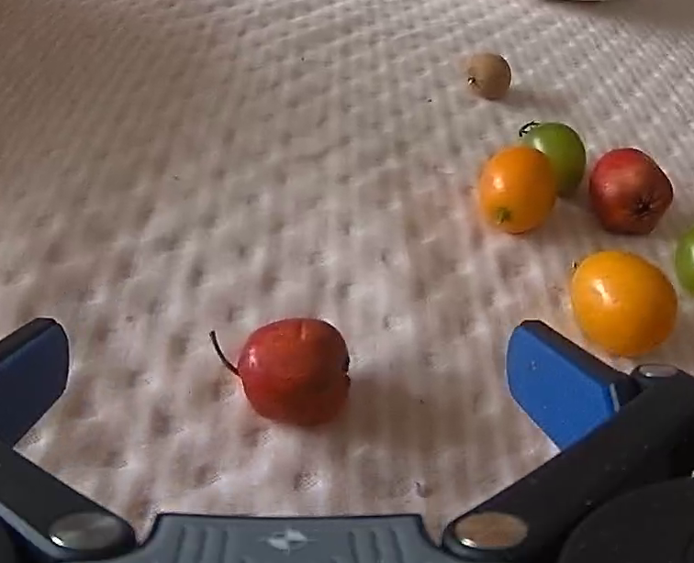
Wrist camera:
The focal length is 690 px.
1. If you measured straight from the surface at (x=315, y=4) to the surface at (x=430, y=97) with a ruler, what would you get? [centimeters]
Best guess: 13.0 cm.
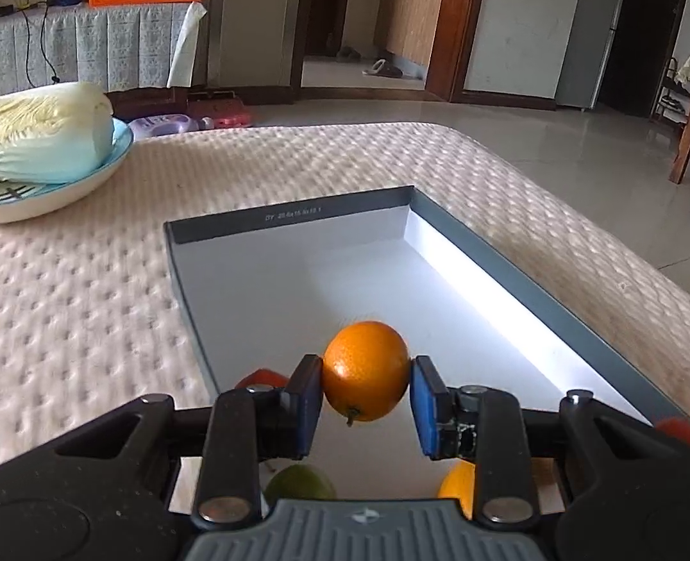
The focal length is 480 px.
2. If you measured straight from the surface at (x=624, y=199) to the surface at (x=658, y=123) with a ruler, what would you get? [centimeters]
Best guess: 228.5 cm.
